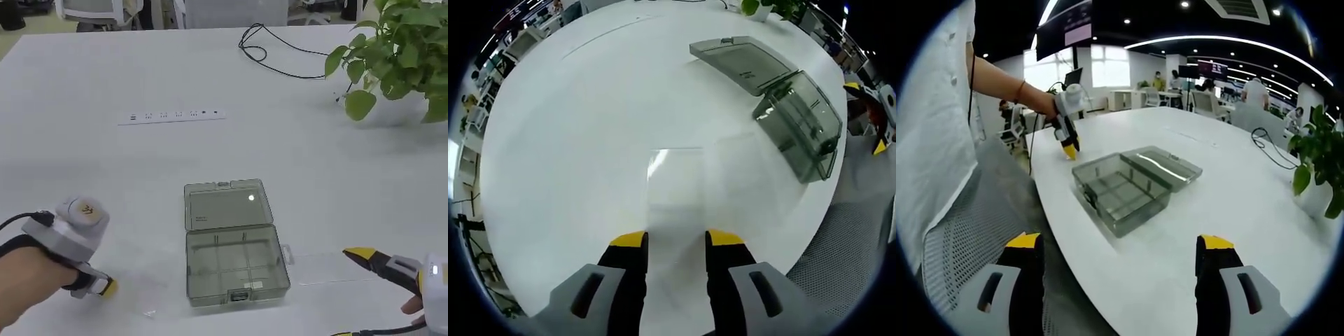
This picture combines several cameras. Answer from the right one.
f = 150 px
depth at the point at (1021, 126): 2161 millimetres
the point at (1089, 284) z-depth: 144 millimetres
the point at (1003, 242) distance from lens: 123 millimetres
